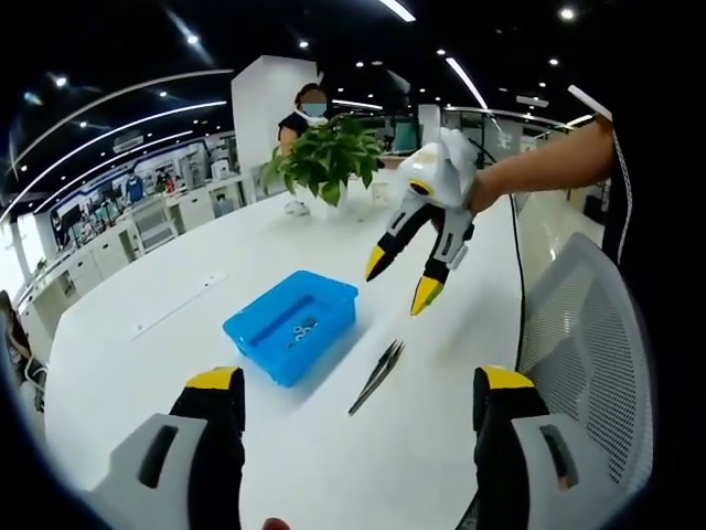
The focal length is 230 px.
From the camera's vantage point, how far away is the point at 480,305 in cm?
35.1

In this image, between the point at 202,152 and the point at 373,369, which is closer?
the point at 373,369

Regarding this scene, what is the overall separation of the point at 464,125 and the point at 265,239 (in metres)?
6.434

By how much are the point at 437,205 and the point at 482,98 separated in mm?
6205

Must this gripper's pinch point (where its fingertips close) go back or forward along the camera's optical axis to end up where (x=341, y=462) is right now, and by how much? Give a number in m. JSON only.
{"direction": "forward", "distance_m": 0.051}

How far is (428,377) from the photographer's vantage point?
0.823 feet

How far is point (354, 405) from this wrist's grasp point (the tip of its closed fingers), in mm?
148

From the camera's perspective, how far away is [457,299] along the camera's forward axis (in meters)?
0.371

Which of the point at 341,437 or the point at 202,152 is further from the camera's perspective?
the point at 202,152

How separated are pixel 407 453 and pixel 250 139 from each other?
390.9 centimetres

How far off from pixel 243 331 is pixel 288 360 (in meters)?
0.115

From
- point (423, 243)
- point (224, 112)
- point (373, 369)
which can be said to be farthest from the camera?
point (224, 112)

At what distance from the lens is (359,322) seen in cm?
34.6

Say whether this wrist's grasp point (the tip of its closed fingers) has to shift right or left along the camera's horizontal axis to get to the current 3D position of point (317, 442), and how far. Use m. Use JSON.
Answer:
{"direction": "left", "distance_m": 0.046}

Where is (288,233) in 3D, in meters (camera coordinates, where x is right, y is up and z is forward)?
(-0.211, 0.097, 0.682)

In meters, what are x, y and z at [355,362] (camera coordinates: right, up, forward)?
(-0.003, -0.124, 0.281)

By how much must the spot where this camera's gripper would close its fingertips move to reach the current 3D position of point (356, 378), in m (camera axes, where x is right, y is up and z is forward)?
(-0.005, -0.078, 0.144)

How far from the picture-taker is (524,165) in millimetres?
213

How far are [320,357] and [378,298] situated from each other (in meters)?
0.148

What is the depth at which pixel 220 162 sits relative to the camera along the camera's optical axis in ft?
9.411

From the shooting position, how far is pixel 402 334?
31.9 cm

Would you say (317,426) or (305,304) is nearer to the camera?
(317,426)

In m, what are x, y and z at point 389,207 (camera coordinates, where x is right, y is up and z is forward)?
(0.117, 0.216, 0.837)

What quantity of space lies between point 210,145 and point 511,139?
23.610ft

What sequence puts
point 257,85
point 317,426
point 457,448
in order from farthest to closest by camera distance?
1. point 257,85
2. point 317,426
3. point 457,448

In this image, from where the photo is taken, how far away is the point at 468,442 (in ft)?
0.551

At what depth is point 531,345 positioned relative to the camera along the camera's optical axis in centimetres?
28.8
